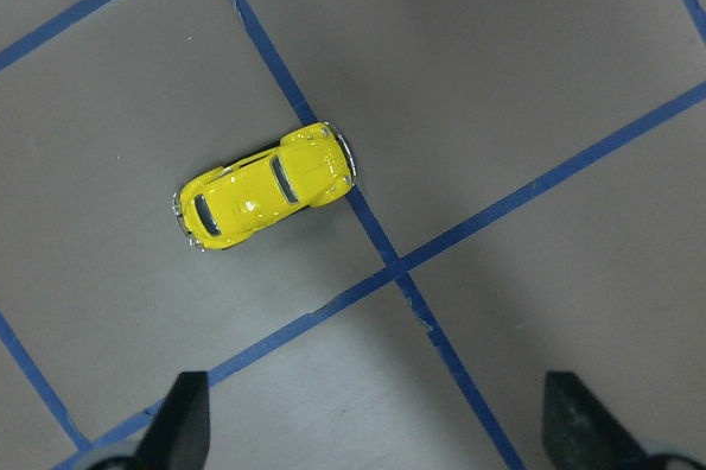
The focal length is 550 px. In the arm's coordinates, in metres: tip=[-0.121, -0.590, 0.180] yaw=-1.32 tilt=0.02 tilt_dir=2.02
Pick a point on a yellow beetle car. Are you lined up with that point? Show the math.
Yellow beetle car: pixel (264, 188)
Going straight down, the gripper lands at: (356, 246)
Error right in the picture ≈ -0.054 m
Error up in the picture ≈ 0.041 m
Picture right, in the arm's axes = (cos(yaw), sin(yaw)) = (cos(-1.32), sin(-1.32)) = (0.248, -0.969)
Picture up, in the arm's axes = (-sin(yaw), cos(yaw)) = (0.969, 0.248)
Move = error right × picture right + error up × picture up = -0.054 × (0.248, -0.969) + 0.041 × (0.969, 0.248) = (0.026, 0.062) m
Goal = tip + move = (-0.121, -0.590) + (0.026, 0.062) = (-0.095, -0.528) m
Length of the move = √(0.026² + 0.062²) = 0.067 m
Lined up (within 0.02 m)? 0.067 ≥ 0.02, so no
